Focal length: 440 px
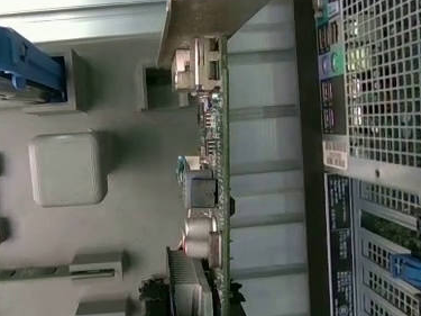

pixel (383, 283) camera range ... 29.1cm
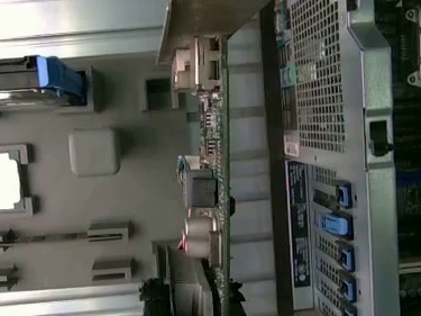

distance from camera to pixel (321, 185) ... 38.2cm
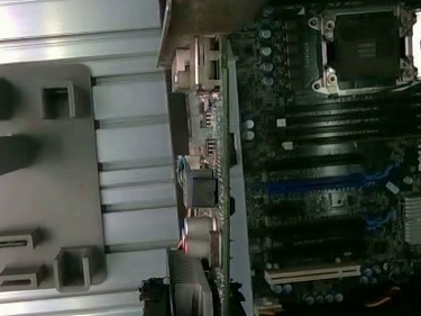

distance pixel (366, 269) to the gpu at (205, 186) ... 33.7cm
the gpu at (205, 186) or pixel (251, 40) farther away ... pixel (251, 40)
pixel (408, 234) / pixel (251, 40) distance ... 23.0cm
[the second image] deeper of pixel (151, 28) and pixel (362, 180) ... pixel (151, 28)
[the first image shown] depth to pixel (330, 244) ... 32.4cm
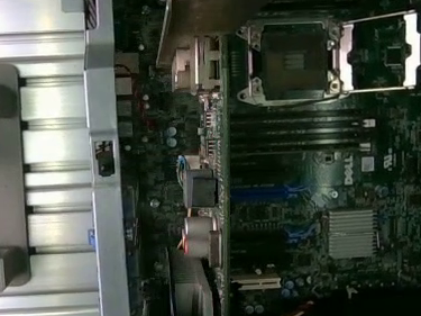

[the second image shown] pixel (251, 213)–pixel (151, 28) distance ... 19.4cm
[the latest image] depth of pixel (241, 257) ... 41.3cm
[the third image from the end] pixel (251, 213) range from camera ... 42.5cm
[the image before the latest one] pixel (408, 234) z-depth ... 42.6cm
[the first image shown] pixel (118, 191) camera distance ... 31.4cm
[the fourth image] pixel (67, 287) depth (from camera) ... 41.2cm
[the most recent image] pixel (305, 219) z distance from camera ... 41.8cm
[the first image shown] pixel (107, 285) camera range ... 31.5cm
